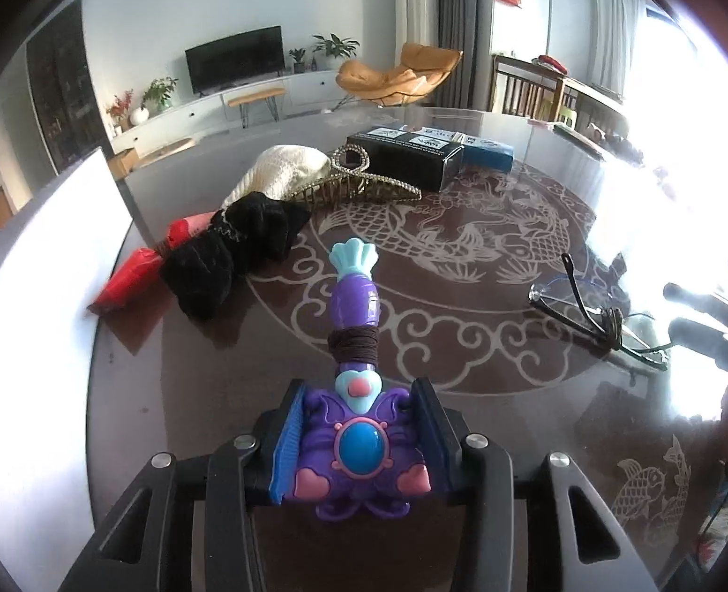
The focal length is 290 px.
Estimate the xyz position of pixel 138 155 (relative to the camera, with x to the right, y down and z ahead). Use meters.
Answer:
(-2.164, -1.424, 1.927)

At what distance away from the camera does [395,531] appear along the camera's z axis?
0.09 metres

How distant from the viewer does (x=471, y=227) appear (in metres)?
0.22

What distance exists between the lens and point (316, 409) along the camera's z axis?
0.10 meters

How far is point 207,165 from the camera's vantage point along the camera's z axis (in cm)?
32.8

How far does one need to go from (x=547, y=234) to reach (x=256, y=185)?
250 millimetres

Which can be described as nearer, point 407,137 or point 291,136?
point 407,137

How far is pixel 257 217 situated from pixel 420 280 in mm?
106

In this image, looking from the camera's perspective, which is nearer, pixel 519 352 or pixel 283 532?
pixel 283 532

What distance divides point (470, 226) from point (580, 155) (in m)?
0.46

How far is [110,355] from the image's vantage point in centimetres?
14.0

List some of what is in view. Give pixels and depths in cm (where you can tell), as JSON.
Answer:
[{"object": "purple toy wand", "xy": [355, 307], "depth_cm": 12.2}, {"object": "white panel", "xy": [46, 279]}, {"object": "black box", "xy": [407, 153], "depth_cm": 23.9}, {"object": "dark patterned table", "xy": [458, 364], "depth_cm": 14.1}, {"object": "black cloth", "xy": [233, 251], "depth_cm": 16.2}, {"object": "blue box", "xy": [489, 153], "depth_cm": 27.5}]

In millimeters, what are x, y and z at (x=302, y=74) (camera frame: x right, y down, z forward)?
(-542, -2048, 2040)

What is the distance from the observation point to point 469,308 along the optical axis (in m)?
0.16

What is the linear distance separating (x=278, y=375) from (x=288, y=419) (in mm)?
55

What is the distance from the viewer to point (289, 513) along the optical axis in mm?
94

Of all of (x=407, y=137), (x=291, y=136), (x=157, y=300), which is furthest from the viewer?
(x=291, y=136)

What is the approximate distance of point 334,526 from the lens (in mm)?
92
